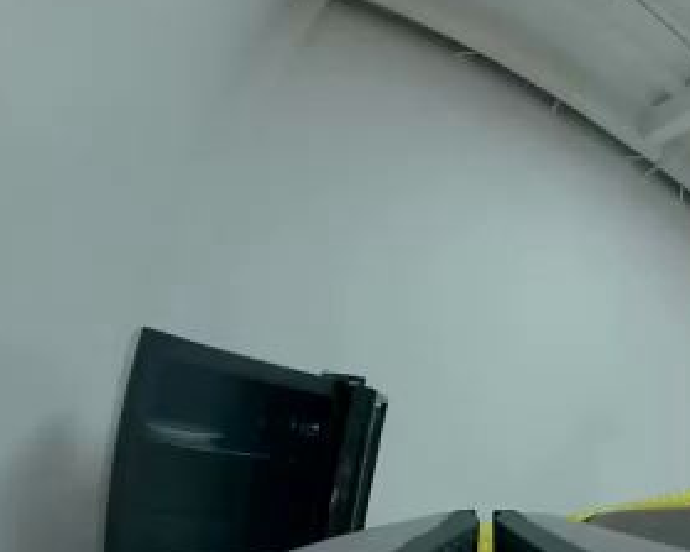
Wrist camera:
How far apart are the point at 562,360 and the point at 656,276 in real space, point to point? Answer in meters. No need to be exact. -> 0.91 m
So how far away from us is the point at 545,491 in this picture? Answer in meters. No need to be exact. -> 1.27 m
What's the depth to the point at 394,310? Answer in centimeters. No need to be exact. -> 143 cm
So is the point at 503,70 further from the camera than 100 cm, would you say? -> Yep
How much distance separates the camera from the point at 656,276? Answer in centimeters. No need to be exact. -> 163 cm
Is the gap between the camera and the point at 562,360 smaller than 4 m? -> Yep
